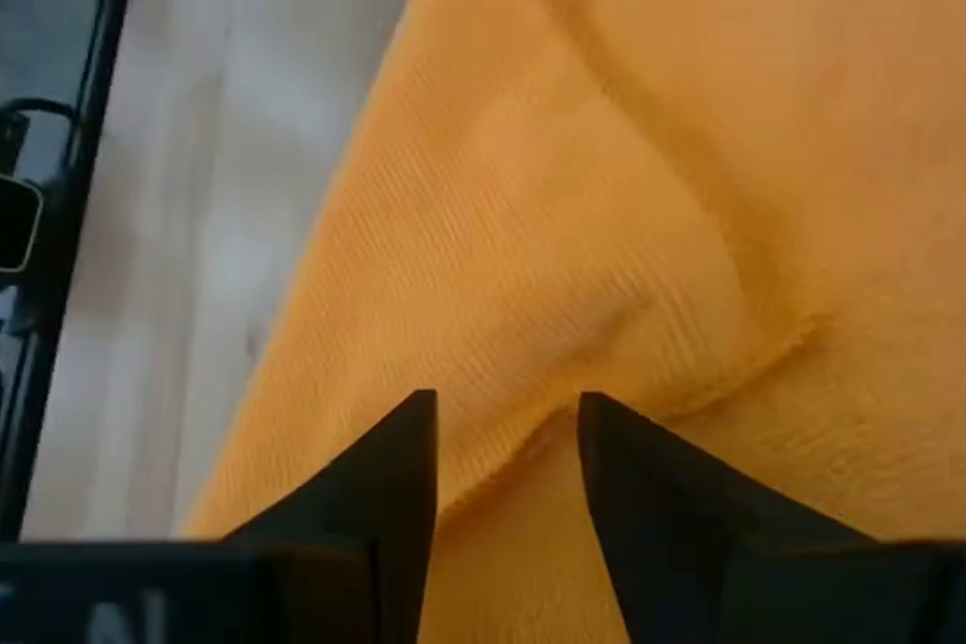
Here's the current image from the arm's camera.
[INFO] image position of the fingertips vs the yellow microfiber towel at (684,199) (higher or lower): lower
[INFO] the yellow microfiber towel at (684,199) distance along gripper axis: 2.6 cm
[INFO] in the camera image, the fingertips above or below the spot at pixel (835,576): above
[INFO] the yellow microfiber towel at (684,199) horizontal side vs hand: right
